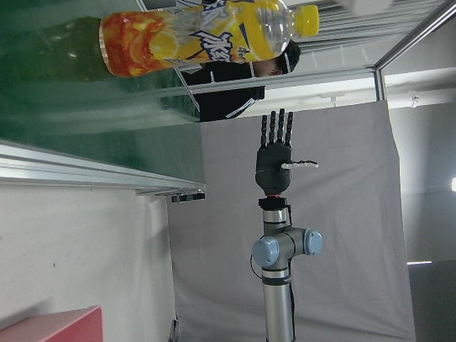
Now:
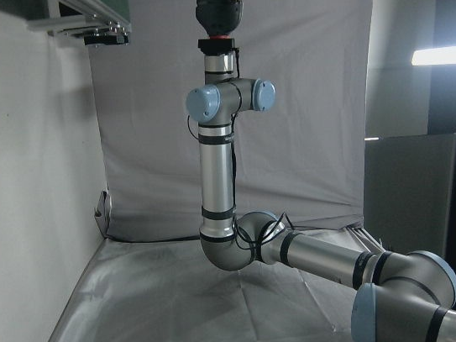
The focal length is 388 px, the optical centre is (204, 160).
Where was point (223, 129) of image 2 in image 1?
[282, 272]
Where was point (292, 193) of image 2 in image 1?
[345, 325]
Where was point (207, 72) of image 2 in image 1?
[265, 222]
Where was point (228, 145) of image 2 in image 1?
[287, 286]
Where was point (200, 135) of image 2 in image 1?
[263, 276]
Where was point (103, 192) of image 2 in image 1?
[173, 321]
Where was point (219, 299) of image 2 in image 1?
out of view
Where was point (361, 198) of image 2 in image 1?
[413, 331]
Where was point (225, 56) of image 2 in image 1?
[280, 211]
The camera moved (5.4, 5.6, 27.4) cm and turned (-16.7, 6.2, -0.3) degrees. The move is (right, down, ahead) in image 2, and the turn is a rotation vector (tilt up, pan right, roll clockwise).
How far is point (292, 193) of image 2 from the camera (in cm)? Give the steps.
In image 1: (345, 325)
Lens distortion: small
Corrected for the turn = (345, 325) rotated by (16.7, -6.2, 0.3) degrees = (290, 201)
Parallax in y = 201 − 193 = 8 px, too small to triangulate
Depth ≈ 137.1 cm
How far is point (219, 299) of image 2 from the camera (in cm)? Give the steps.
In image 1: out of view, so can't triangulate
Depth ≈ 100.0 cm
